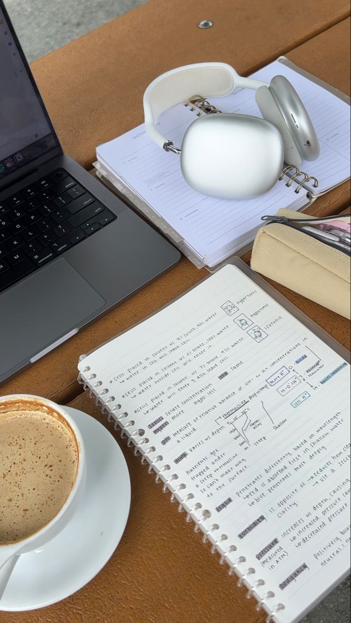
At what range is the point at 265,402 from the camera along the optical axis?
413 millimetres

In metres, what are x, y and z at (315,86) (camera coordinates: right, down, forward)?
(0.18, -0.29, 0.66)

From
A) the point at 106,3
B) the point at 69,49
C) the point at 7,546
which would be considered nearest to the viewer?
the point at 7,546

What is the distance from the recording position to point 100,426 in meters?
0.42

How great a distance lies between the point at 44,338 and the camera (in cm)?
48

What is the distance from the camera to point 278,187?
1.80 feet

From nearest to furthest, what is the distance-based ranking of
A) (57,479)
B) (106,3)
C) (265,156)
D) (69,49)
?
(57,479)
(265,156)
(69,49)
(106,3)

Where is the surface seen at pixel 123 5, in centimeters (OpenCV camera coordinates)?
(-18, -106, 175)

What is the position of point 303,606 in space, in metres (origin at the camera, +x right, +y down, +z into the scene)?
(0.08, 0.20, 0.33)

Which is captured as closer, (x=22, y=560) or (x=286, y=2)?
(x=22, y=560)

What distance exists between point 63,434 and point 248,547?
0.52 feet

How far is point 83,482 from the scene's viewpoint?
0.35 metres

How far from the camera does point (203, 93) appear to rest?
25.2 inches

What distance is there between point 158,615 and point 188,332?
0.74ft

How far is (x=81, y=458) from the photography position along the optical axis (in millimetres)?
348

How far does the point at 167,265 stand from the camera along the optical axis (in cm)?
52

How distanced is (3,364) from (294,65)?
54 cm

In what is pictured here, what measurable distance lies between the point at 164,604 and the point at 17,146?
0.46 metres

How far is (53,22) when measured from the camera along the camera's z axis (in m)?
1.78

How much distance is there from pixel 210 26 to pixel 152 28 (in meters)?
0.09

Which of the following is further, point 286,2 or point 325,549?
point 286,2

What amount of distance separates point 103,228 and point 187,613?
0.36 meters
